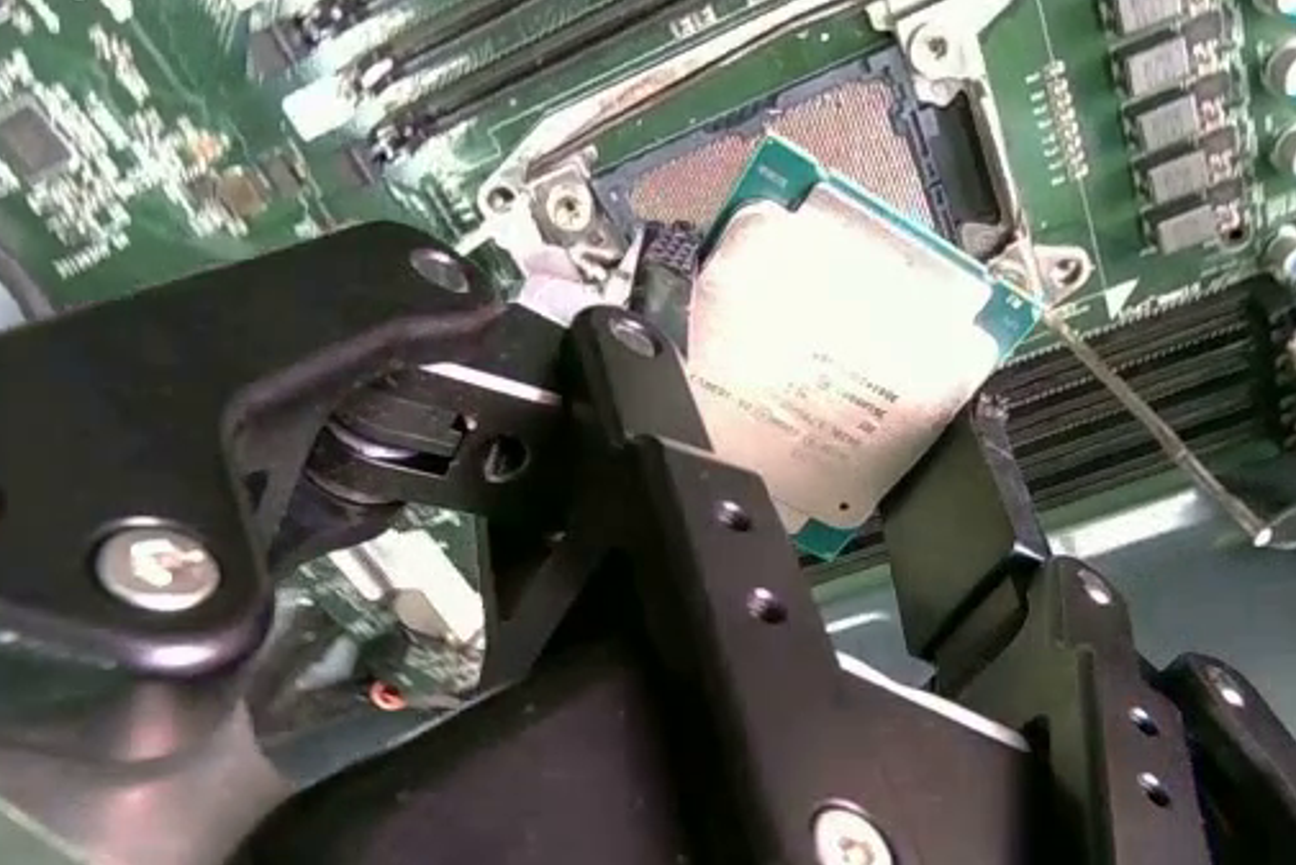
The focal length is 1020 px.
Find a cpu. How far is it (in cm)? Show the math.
Position in the image: (850, 355)
Endpoints: (697, 274), (935, 435)
Apparent size = √((935 − 697)² + (435 − 274)²) = 287 px
Actual size ≈ 4.4 cm
Distance = focal length × actual size ÷ apparent size = 1020 × 4.4 ÷ 287 = 15.6 cm
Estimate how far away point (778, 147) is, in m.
0.131
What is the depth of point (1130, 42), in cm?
17.3
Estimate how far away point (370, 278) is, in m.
0.098
